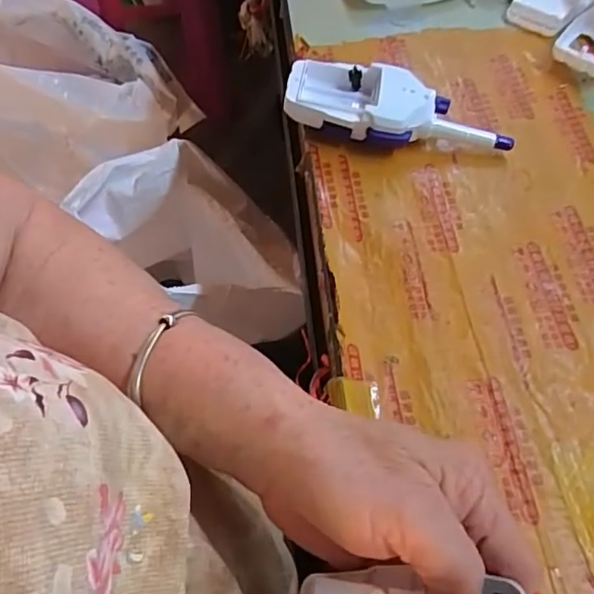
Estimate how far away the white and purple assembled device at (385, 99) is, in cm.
42.1
